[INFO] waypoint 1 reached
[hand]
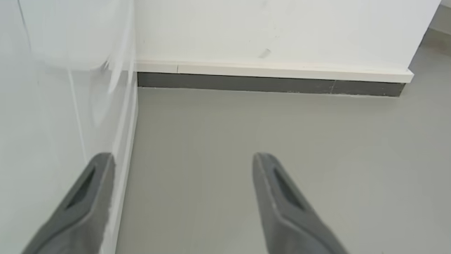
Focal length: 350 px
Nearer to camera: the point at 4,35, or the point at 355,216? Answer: point at 4,35
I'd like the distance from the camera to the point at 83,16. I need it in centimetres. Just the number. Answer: 28.0
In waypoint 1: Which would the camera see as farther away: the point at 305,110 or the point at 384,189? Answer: point at 305,110
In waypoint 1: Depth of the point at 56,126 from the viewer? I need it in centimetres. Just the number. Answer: 21.6
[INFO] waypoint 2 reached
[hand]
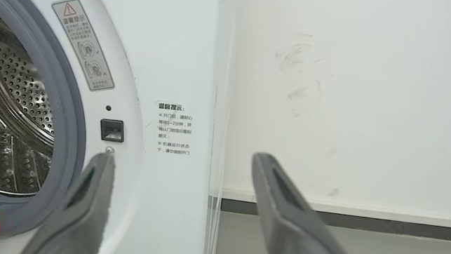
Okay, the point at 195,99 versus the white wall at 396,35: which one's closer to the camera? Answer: point at 195,99
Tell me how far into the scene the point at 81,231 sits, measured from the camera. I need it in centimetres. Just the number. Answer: 7.9
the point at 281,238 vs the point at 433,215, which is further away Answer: point at 433,215
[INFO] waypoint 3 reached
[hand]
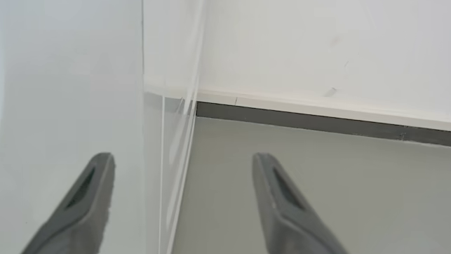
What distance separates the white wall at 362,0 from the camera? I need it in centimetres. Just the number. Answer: 71.9
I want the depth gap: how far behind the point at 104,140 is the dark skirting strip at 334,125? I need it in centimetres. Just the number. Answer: 69.8
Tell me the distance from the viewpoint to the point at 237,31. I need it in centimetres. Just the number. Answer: 76.4
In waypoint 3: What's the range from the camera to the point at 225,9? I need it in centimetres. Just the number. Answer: 74.0
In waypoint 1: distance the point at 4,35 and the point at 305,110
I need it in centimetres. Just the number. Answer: 78.5
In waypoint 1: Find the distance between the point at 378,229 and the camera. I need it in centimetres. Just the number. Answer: 63.1
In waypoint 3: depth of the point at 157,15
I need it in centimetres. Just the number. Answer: 17.2
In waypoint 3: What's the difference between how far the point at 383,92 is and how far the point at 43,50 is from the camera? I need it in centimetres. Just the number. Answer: 67.5
